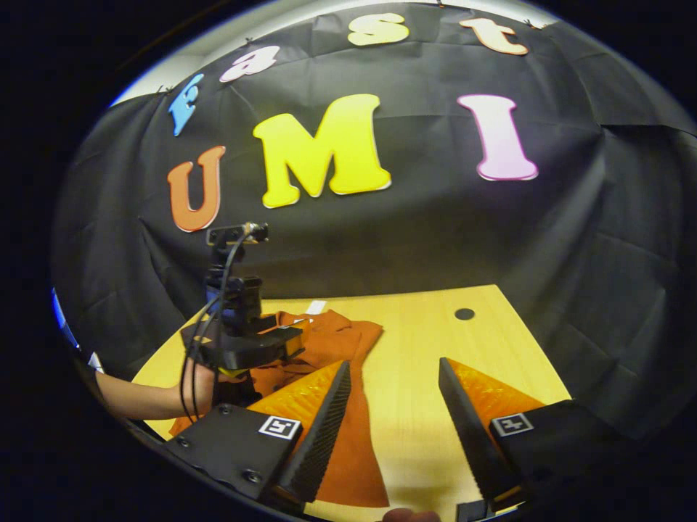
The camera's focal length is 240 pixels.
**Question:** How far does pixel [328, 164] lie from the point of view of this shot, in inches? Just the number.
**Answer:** 22.1

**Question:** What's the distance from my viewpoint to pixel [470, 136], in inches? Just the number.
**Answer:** 18.1

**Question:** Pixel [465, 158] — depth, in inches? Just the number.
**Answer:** 19.1

